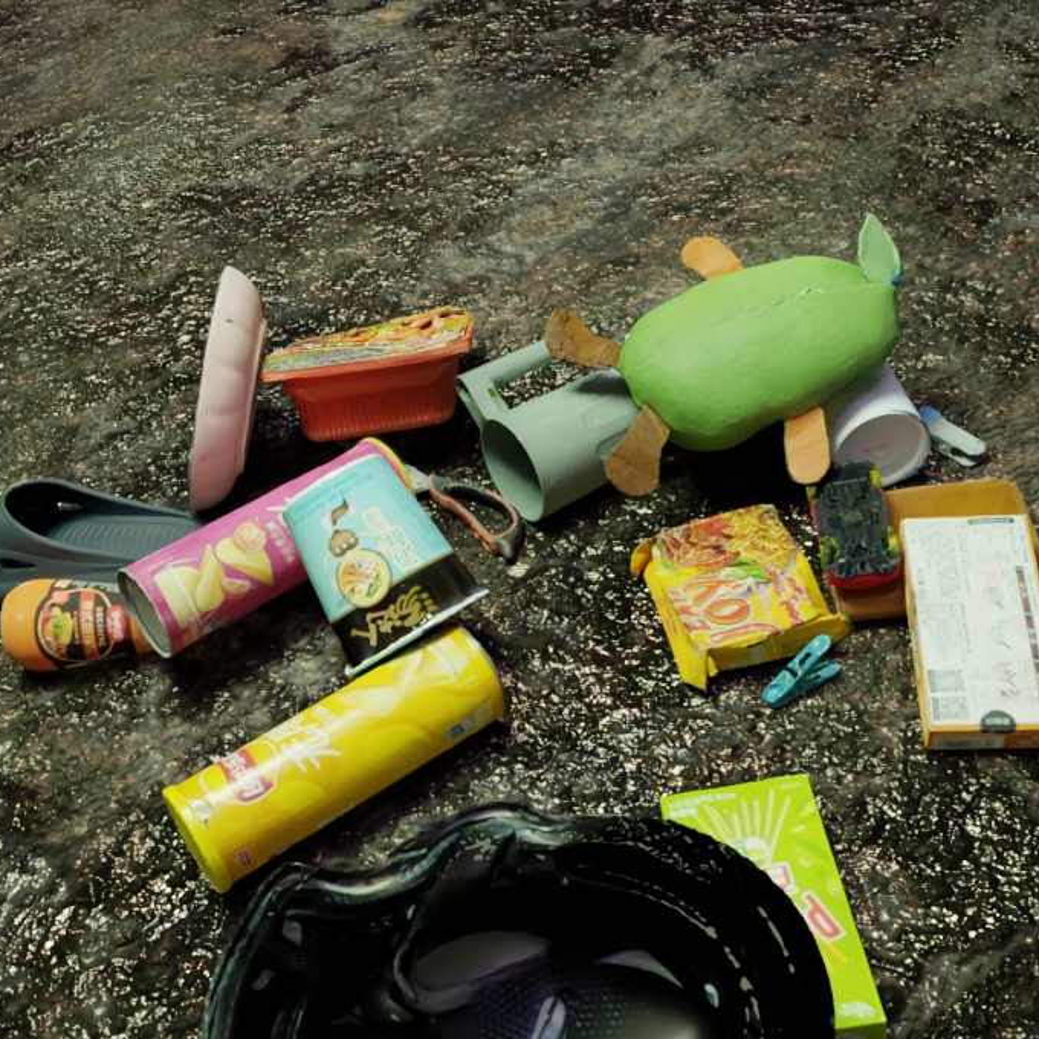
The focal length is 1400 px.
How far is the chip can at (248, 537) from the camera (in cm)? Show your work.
Edge pixels: (135, 618), (405, 469)
Physical size across the line of sight ≈ 21.8 cm
Size in the image = √((405 - 135)² + (618 - 469)²) = 308 px
Distance from the camera = focal length · physical size / size in the image = 1400 · 21.8 / 308 = 99.1 cm
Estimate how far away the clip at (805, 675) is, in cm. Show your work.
Edge pixels: (765, 702), (832, 641)
Physical size across the line of sight ≈ 5.6 cm
Size in the image = √((832 - 765)² + (702 - 641)²) = 91 px
Distance from the camera = focal length · physical size / size in the image = 1400 · 5.6 / 91 = 86.2 cm
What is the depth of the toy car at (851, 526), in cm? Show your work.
Edge pixels: (838, 469), (873, 588)
Physical size across the line of sight ≈ 8.0 cm
Size in the image = √((873 - 838)² + (588 - 469)²) = 124 px
Distance from the camera = focal length · physical size / size in the image = 1400 · 8.0 / 124 = 90.3 cm
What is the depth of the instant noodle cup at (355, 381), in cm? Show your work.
Edge pixels: (262, 378), (473, 328)
Physical size across the line of sight ≈ 17.4 cm
Size in the image = √((473 - 262)² + (378 - 328)²) = 217 px
Distance from the camera = focal length · physical size / size in the image = 1400 · 17.4 / 217 = 112.3 cm
